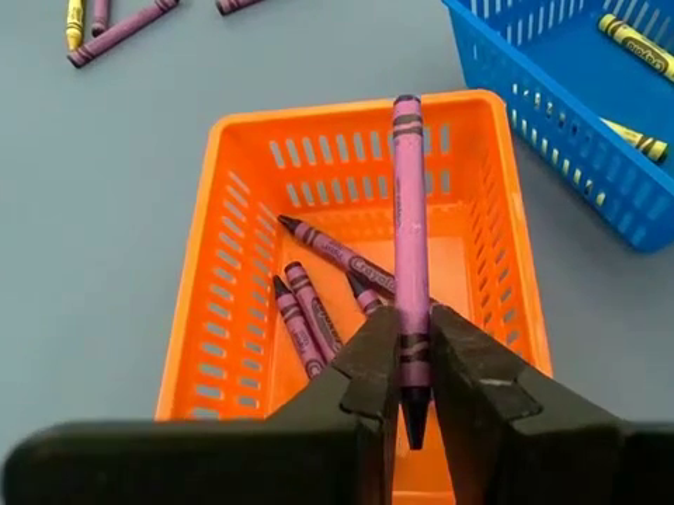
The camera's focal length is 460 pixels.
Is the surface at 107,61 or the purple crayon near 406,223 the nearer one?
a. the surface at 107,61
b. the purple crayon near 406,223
b. the purple crayon near 406,223
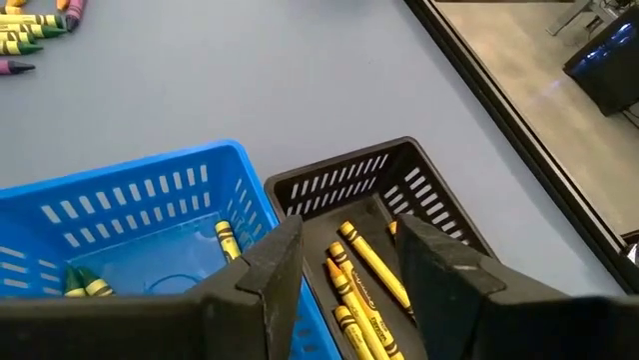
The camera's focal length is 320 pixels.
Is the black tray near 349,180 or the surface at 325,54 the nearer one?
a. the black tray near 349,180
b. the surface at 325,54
a. the black tray near 349,180
